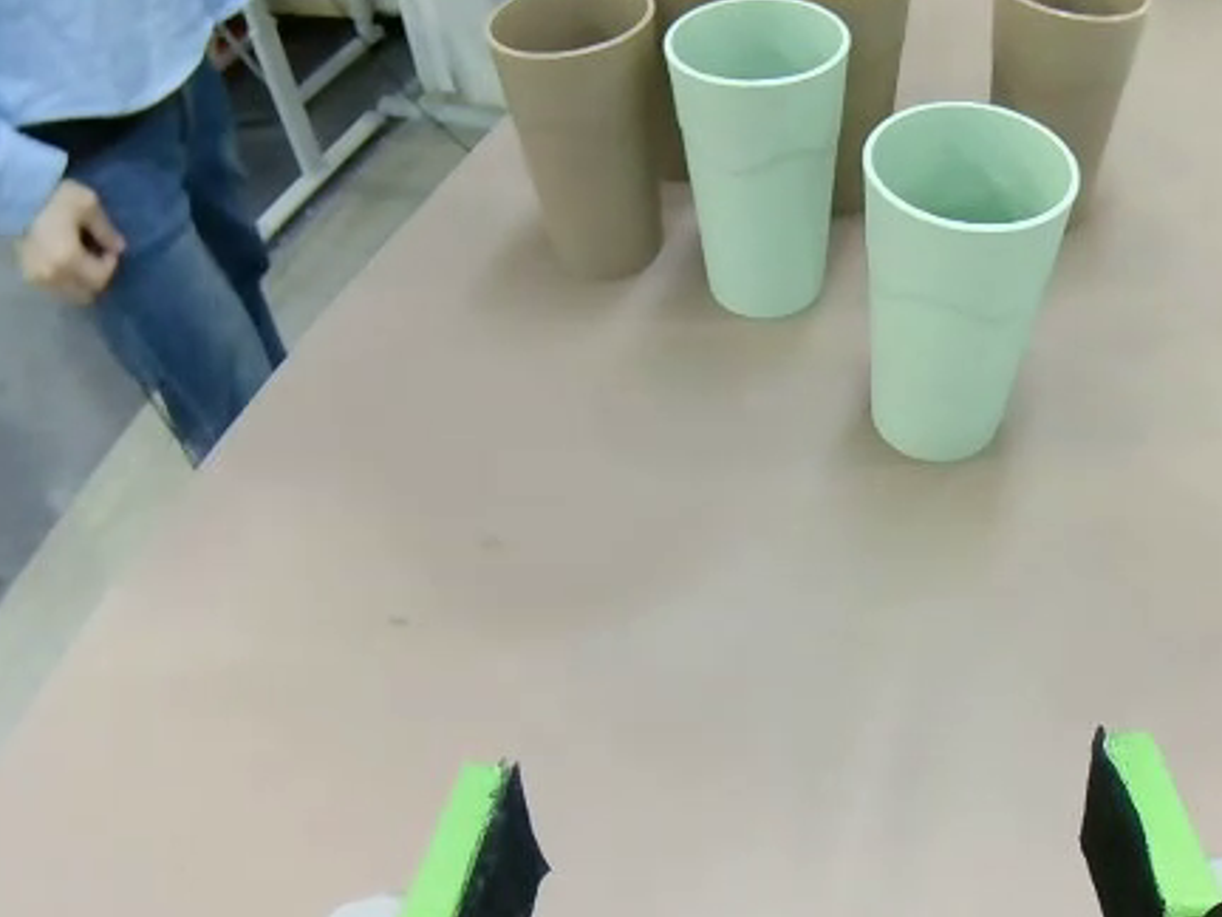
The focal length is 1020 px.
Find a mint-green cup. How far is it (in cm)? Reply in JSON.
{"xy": [968, 182], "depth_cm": 44.2}
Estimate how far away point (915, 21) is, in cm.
76.8
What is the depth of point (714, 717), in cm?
43.0
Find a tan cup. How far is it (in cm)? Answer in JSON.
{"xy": [1070, 18], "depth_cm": 47.0}
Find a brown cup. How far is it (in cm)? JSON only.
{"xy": [603, 210], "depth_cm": 55.6}
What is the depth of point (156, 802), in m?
0.41
